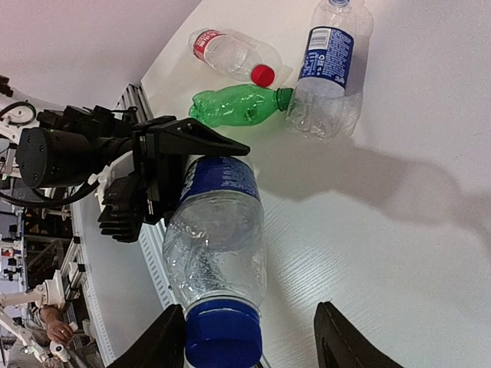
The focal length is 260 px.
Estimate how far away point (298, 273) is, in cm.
30.0
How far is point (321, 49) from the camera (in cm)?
27.0
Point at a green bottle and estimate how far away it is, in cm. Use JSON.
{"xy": [244, 105], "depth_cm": 35.1}
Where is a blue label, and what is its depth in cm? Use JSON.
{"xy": [330, 46], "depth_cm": 26.7}
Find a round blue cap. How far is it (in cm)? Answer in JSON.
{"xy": [224, 339], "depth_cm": 7.6}
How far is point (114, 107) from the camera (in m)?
0.766
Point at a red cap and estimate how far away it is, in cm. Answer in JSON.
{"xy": [263, 74], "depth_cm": 34.6}
